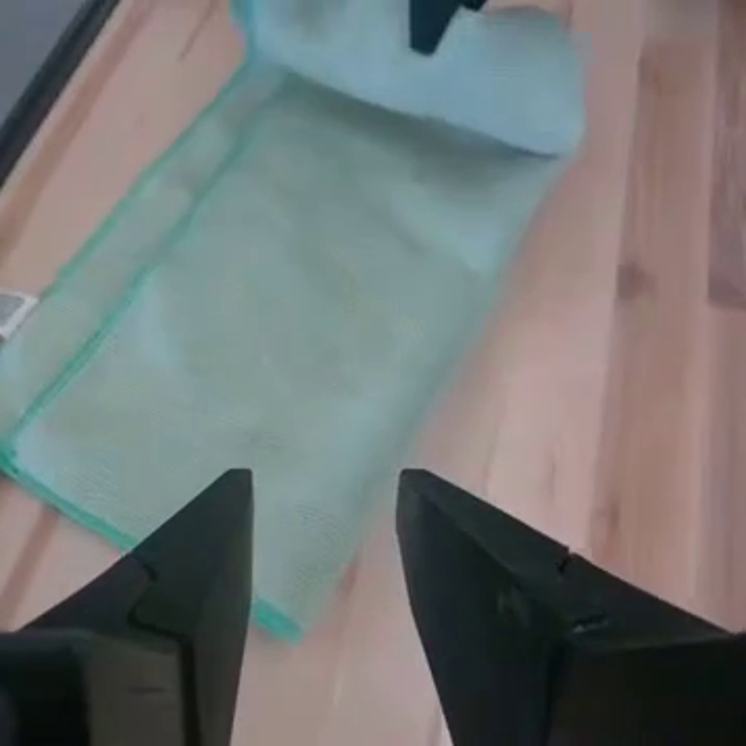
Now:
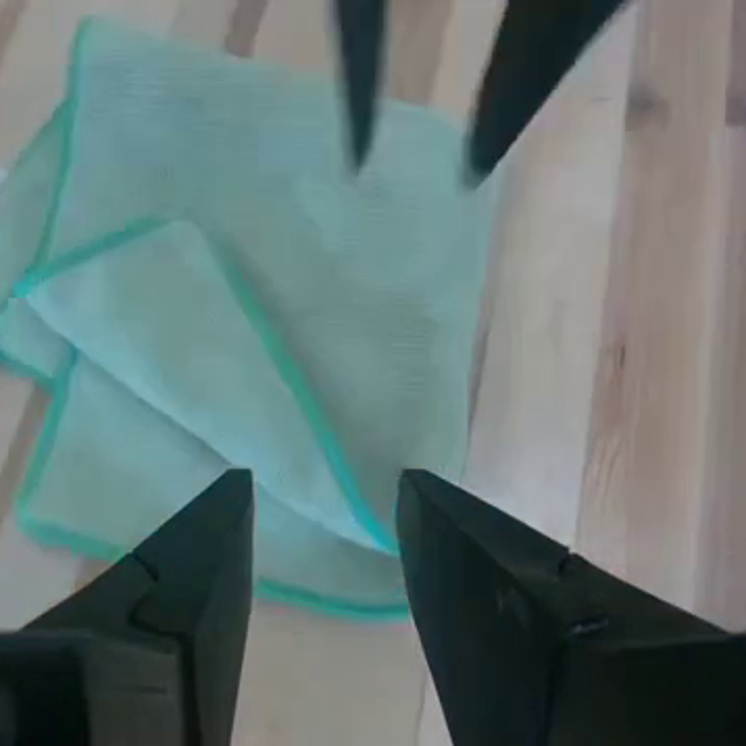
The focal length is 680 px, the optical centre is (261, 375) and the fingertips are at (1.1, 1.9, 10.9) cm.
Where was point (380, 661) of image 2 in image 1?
out of view
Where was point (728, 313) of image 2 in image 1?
[715, 480]
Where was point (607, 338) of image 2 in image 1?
[600, 498]
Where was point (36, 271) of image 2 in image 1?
[54, 395]
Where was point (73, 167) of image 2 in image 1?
[100, 300]
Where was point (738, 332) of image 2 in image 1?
[726, 500]
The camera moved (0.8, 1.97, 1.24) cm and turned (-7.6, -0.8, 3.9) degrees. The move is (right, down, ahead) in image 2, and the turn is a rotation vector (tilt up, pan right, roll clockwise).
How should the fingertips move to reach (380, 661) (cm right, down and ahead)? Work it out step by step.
In image 1: out of view, so can't triangulate
Depth by eye ≈ 24.2 cm
Right of the camera = (x − centre x) × depth / focal length = (380 − 261) × 24.2 / 680 = 4.2 cm
Down from the camera = (y − centre y) × depth / focal length = (661 − 375) × 24.2 / 680 = 10.2 cm
From the fingertips = (right, down, depth) − fingertips = (4.2, 10.2, 24.2) − (1.1, 1.9, 10.9) = (3.1, 8.3, 13.3) cm
Between the fingers? no
